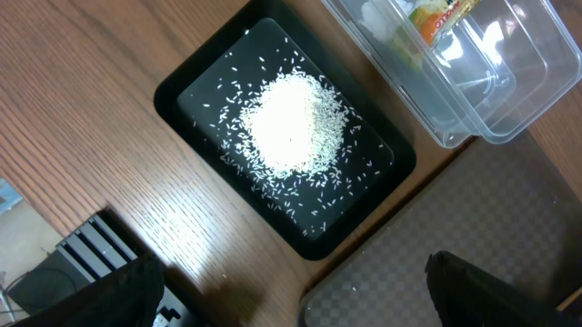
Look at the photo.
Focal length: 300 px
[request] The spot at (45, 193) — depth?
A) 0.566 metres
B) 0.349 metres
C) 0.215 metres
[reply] B
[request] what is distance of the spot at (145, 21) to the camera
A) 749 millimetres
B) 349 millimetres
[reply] B
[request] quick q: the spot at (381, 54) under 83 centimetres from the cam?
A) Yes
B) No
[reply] A
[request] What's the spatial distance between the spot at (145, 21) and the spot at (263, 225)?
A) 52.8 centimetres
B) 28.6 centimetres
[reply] B
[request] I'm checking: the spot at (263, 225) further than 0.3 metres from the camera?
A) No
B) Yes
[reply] B
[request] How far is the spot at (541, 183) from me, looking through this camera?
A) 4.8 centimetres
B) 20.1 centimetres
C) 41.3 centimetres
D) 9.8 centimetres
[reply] C
